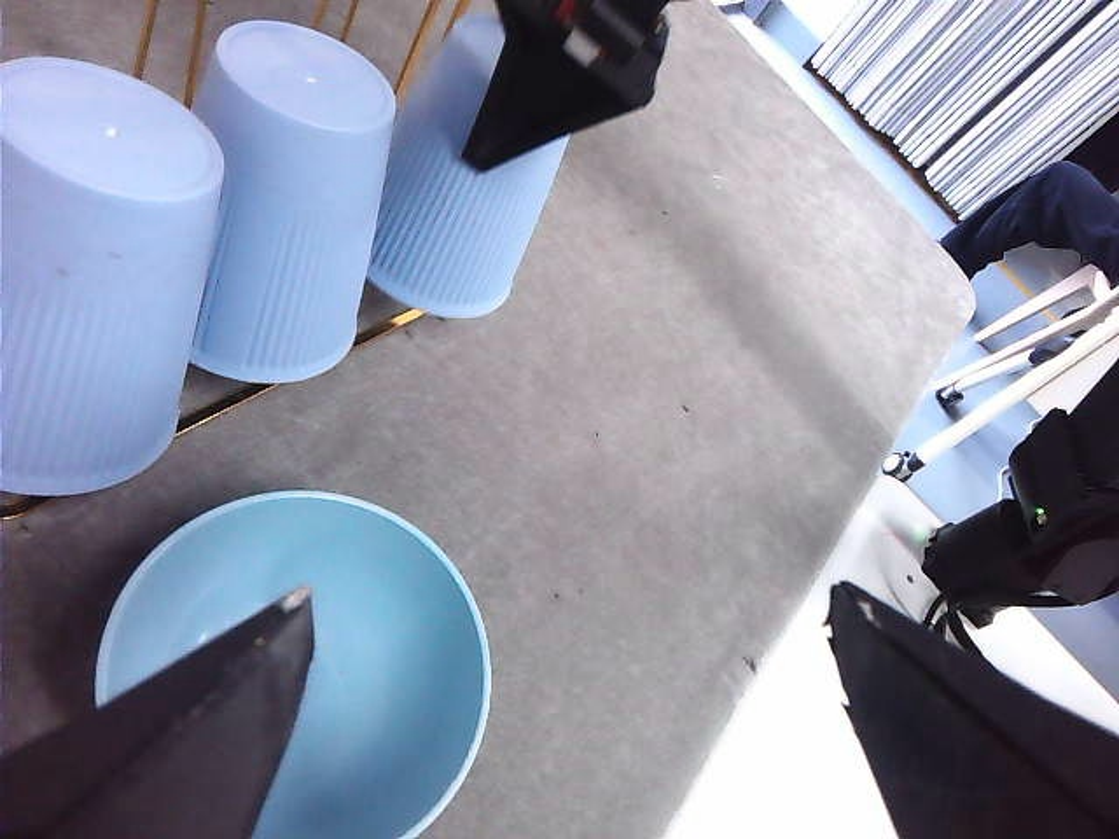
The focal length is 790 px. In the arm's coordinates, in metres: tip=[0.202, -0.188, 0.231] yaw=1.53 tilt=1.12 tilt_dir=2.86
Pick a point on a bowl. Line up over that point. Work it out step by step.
Bowl: at (464, 612)
Spot straight below the gripper: below the picture
Error right in the picture ≈ 0.031 m
Error up in the picture ≈ 0.078 m
Picture right, in the arm's axes = (cos(yaw), sin(yaw)) = (cos(1.53), sin(1.53)) = (0.041, 0.999)
Picture up, in the arm's axes = (-sin(yaw), cos(yaw)) = (-0.999, 0.041)
Move = error right × picture right + error up × picture up = 0.031 × (0.041, 0.999) + 0.078 × (-0.999, 0.041) = (-0.077, 0.034) m
Target = tip + move = (0.202, -0.188) + (-0.077, 0.034) = (0.125, -0.154) m
Length of the move = √((-0.077)² + 0.034²) = 0.084 m
Lined up to begin with (within 0.02 m)? 0.084 ≥ 0.02, so no
